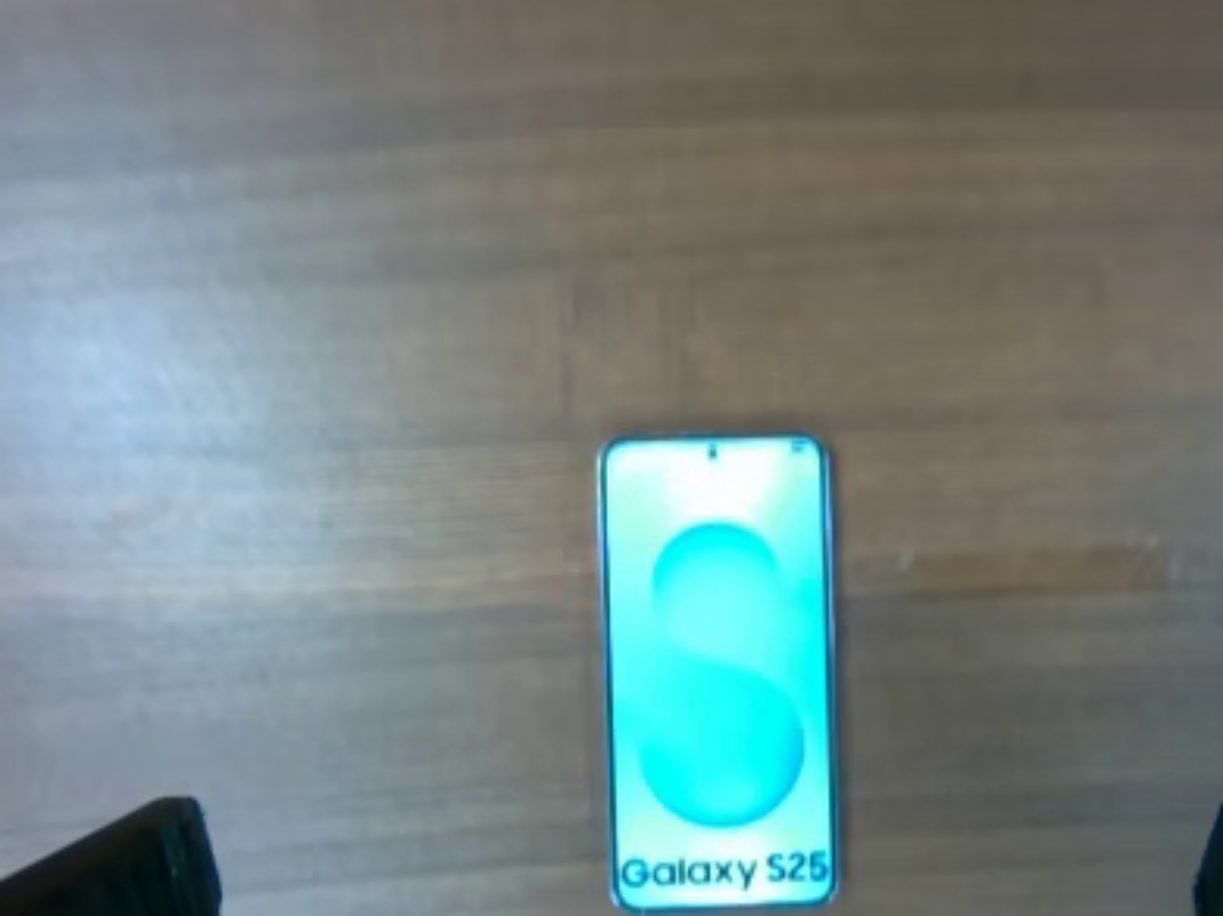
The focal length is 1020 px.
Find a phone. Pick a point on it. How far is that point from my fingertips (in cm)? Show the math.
Where the fingertips would meet: pixel (705, 852), depth ≈ 9.5 cm
Phone: pixel (717, 501), depth ≈ 31.9 cm
Ahead = object depth − fingertip depth = 31.9 − 9.5 = 22.4 cm
Right of the fingertips ≈ 0.2 cm
Down from the fingertips ≈ -3.1 cm
Total distance = √(ahead² + right² + down²) = √(22.4² + 0.2² + (-3.1)²) = 22.6 cm
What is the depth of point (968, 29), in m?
0.33
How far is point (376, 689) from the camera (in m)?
0.32
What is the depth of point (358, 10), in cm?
31.9
